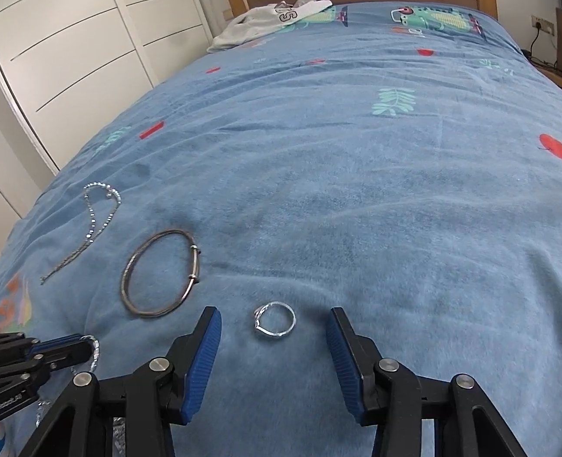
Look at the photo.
### Quick one: the surface at (461,285) or the surface at (254,253), which is farther out from the camera?
the surface at (254,253)

### What's the distance to the surface at (155,141) from the camera position (centimetres)?
32.4 centimeters

### What's the camera's distance to the surface at (474,320) (centimetres)?
9.5 centimeters

### How far off is the surface at (196,402) from whoever took this picture (centimetres)?
6.4 centimeters

### Depth to the surface at (310,334), please. I need it in centimetres.
11.3 centimeters

